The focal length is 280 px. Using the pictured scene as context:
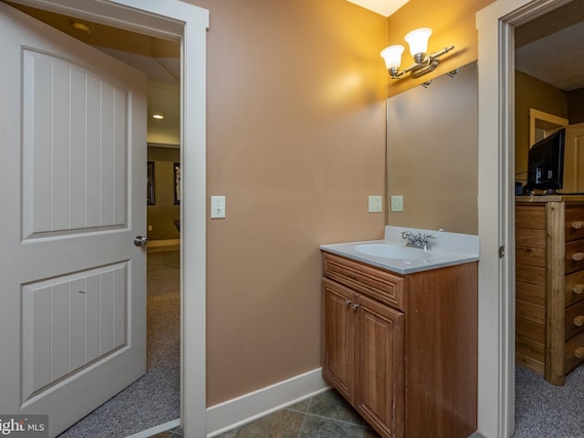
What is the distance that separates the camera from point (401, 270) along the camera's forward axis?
1.15 metres

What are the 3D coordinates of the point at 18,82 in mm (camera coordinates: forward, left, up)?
(1325, 1214, 610)

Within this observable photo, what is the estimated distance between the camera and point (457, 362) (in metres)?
1.30

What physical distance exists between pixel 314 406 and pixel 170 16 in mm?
2158

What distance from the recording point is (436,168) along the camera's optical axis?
5.50ft

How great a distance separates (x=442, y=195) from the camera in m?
1.63

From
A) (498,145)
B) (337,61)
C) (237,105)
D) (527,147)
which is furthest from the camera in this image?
(527,147)

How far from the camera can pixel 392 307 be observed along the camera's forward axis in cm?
122

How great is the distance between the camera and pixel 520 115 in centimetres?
267

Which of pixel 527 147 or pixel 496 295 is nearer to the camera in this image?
pixel 496 295

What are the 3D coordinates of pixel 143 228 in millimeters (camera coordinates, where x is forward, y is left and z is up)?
(1870, 952, -60)

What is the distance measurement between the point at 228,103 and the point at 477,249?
1.48 m

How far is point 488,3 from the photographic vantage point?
1329mm

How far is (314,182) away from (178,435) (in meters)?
1.53

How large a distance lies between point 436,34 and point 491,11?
0.33m

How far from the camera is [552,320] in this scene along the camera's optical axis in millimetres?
1740

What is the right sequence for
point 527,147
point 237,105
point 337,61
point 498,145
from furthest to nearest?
point 527,147
point 337,61
point 237,105
point 498,145

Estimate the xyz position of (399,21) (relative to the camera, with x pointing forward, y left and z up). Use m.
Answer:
(1.85, -0.72, 1.32)

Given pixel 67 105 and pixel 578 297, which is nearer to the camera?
pixel 67 105

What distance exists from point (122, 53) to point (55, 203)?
4.08 feet

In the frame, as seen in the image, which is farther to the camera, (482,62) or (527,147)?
(527,147)

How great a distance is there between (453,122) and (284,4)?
1.17 meters

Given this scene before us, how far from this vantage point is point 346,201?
6.02ft
